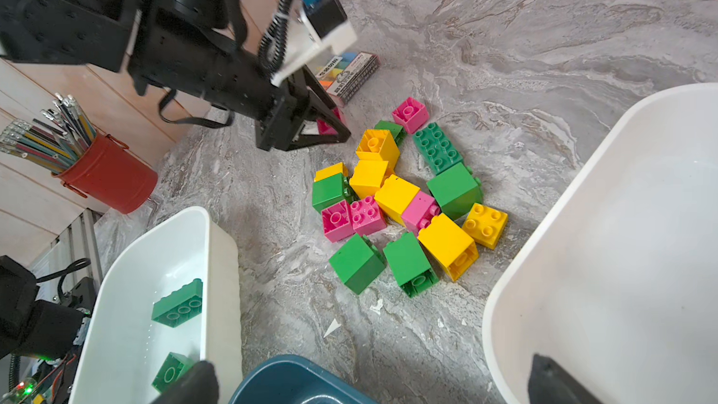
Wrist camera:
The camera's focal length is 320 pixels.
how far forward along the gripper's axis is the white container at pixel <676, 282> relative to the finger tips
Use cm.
10.5 cm forward.
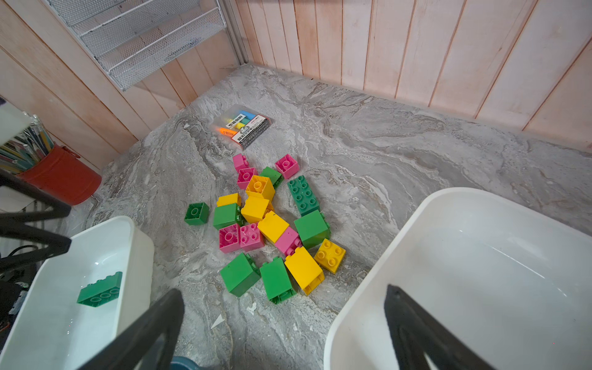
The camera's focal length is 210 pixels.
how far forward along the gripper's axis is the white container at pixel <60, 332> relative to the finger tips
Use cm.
12.2 cm forward.
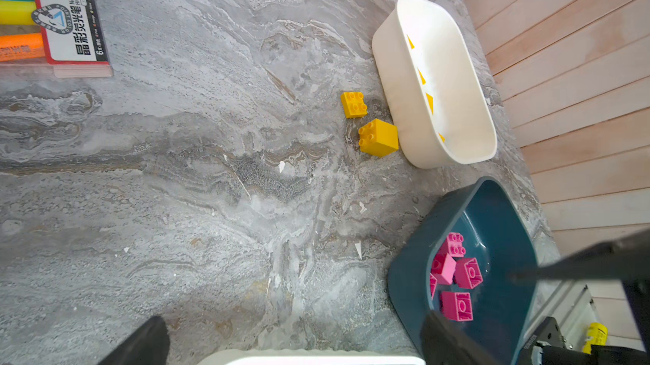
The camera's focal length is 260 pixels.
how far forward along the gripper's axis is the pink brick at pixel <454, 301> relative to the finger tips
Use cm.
16.7 cm forward.
